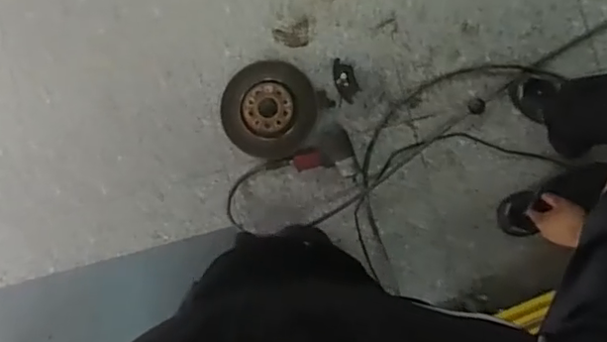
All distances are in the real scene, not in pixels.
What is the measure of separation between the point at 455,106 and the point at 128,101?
3.223 ft

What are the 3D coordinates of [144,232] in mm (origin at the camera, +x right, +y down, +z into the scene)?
(-483, 186, 1789)

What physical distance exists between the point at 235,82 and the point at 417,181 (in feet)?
2.012

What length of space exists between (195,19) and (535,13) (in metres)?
1.020

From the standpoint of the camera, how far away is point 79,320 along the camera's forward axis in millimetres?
1774

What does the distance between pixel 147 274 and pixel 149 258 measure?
0.048 meters

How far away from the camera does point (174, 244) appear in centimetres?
179.7

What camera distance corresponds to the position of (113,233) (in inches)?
70.12

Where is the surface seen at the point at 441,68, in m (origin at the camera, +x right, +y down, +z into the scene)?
(0.417, -0.311, 1.839)

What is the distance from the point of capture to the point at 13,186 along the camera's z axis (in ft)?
5.837

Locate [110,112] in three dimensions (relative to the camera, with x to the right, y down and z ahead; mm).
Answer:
(-589, -178, 1788)

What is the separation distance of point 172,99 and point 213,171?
0.250 meters

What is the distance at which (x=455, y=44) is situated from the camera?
182.9 cm

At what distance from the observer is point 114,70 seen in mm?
1781

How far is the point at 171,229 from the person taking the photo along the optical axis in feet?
5.871

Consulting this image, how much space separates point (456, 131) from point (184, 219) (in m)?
0.853

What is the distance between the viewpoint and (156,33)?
1.772 metres

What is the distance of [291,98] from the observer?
1.753 meters
